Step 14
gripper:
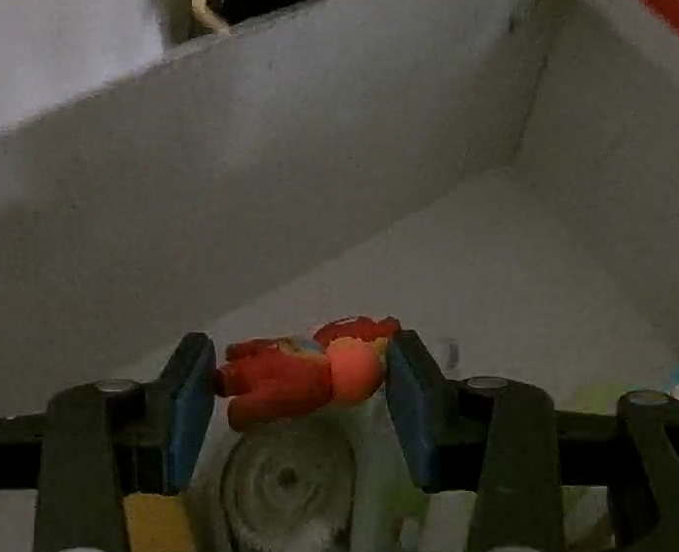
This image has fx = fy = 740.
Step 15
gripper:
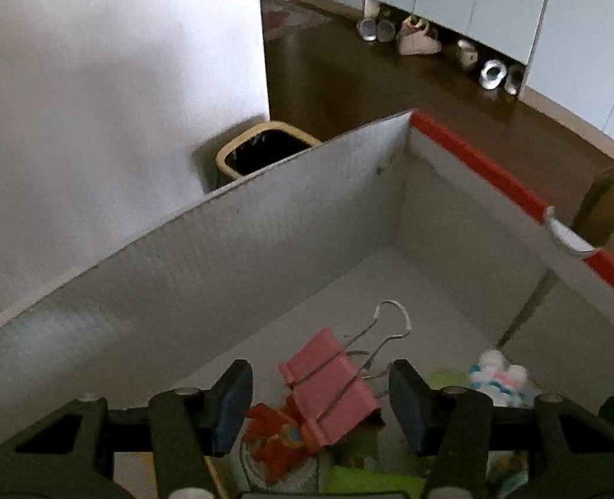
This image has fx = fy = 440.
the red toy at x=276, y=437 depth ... 181 millimetres
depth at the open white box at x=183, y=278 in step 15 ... 183 millimetres
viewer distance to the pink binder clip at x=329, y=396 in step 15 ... 183 millimetres
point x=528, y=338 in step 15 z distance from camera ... 211 millimetres
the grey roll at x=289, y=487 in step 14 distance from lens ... 183 millimetres
